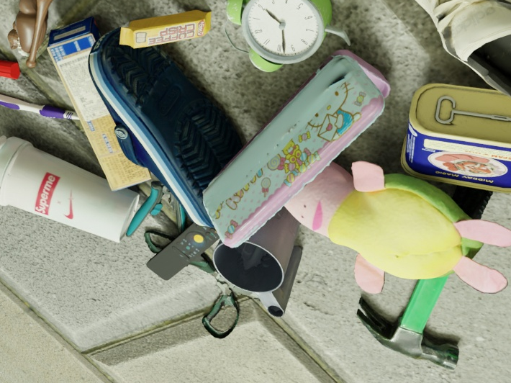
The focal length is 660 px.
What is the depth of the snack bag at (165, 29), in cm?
67.9
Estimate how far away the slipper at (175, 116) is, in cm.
74.6
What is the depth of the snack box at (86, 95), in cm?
78.2
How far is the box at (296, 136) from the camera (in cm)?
64.2
